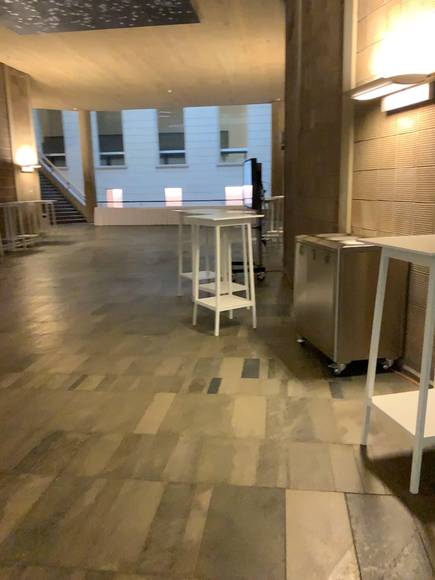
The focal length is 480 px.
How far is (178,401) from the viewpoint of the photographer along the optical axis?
3.36 m

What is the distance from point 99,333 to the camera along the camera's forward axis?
193 inches

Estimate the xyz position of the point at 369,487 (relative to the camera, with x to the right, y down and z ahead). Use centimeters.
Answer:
(75, 100, 236)

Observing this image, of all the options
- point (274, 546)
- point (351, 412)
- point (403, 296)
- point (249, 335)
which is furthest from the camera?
point (249, 335)

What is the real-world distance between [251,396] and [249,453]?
0.74 metres

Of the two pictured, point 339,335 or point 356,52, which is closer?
point 339,335

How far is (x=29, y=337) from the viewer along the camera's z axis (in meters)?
4.75

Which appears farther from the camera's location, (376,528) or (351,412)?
(351,412)

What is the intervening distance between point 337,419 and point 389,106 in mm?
2389

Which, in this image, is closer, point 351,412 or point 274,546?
point 274,546

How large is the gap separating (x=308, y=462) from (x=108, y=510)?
1.06 meters

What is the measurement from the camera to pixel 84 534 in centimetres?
207

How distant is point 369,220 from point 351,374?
52.8 inches

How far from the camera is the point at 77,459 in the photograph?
2.64 m

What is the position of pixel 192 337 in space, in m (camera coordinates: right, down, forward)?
(-0.24, 0.53, 4.77)

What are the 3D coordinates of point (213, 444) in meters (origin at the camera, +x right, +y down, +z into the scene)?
(-0.02, 0.93, 2.79)

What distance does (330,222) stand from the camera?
492 cm

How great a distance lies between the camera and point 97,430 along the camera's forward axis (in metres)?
2.95

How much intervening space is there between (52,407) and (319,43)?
4252 mm

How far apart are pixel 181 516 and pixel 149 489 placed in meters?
0.26

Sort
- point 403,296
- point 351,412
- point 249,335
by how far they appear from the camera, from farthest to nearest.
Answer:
point 249,335 → point 403,296 → point 351,412

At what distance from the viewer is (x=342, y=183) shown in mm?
4605

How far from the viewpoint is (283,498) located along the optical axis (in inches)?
90.0
